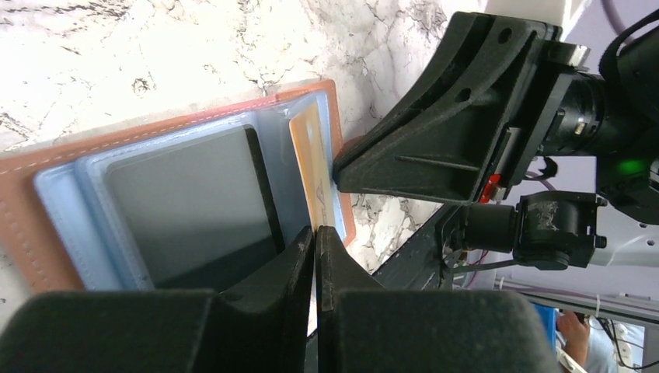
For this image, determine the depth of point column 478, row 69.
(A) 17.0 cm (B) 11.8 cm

A

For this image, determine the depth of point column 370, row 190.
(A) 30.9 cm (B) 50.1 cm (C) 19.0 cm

C

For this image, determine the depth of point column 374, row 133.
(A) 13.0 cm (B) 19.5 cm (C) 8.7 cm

B

